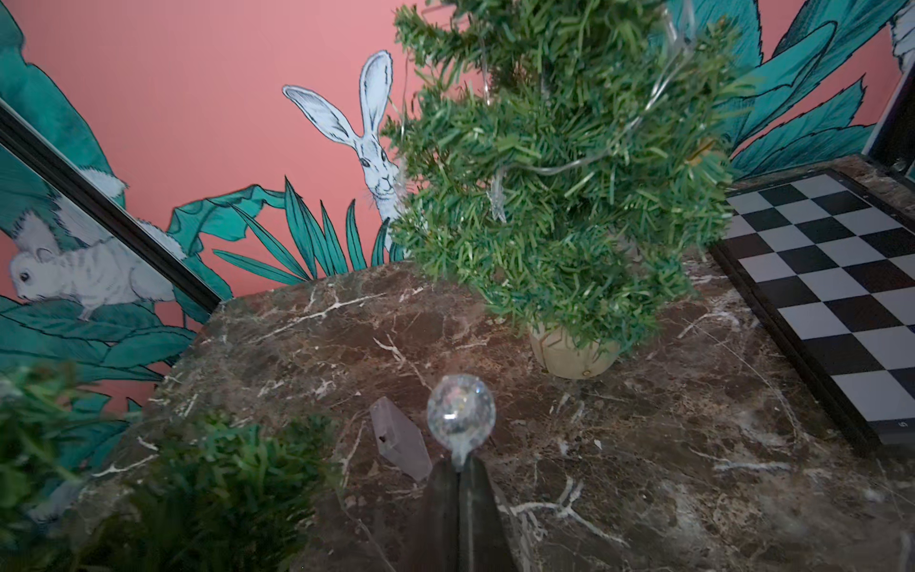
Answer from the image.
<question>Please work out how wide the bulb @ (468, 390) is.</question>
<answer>18 mm</answer>
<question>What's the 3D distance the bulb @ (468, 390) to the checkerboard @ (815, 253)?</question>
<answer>411 mm</answer>
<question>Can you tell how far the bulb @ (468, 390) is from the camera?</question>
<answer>88 mm</answer>
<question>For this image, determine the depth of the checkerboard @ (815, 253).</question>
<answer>307 mm</answer>
